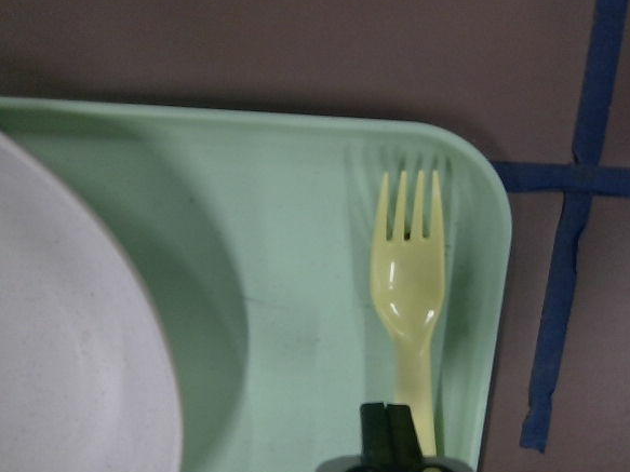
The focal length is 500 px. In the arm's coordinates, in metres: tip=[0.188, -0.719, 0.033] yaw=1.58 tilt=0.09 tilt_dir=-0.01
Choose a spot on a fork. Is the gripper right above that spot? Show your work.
Fork: pixel (406, 257)
Spot straight below the gripper: (381, 401)
Gap right in the picture ~ 0.008 m
Gap up in the picture ~ 0.056 m
Picture right, in the arm's axes = (cos(yaw), sin(yaw)) = (cos(1.58), sin(1.58)) = (-0.009, 1.000)
Picture up, in the arm's axes = (-sin(yaw), cos(yaw)) = (-1.000, -0.009)
Move = gap right * picture right + gap up * picture up = 0.008 * (-0.009, 1.000) + 0.056 * (-1.000, -0.009) = (-0.056, 0.007) m
Goal = tip + move = (0.188, -0.719) + (-0.056, 0.007) = (0.132, -0.712) m
Length of the move = sqrt((-0.056)**2 + 0.007**2) = 0.056 m
Lined up (within 0.02 m)? 0.056 >= 0.02, so no
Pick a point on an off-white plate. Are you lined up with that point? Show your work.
Off-white plate: pixel (92, 432)
Spot straight below the gripper: (381, 401)
Gap right in the picture ~ -0.106 m
Gap up in the picture ~ -0.009 m
Picture right, in the arm's axes = (cos(yaw), sin(yaw)) = (cos(1.58), sin(1.58)) = (-0.009, 1.000)
Picture up, in the arm's axes = (-sin(yaw), cos(yaw)) = (-1.000, -0.009)
Move = gap right * picture right + gap up * picture up = -0.106 * (-0.009, 1.000) + (-0.009) * (-1.000, -0.009) = (0.010, -0.106) m
Goal = tip + move = (0.188, -0.719) + (0.010, -0.106) = (0.198, -0.825) m
Length of the move = sqrt(0.010**2 + (-0.106)**2) = 0.106 m
Lined up (within 0.02 m)? 0.106 >= 0.02, so no
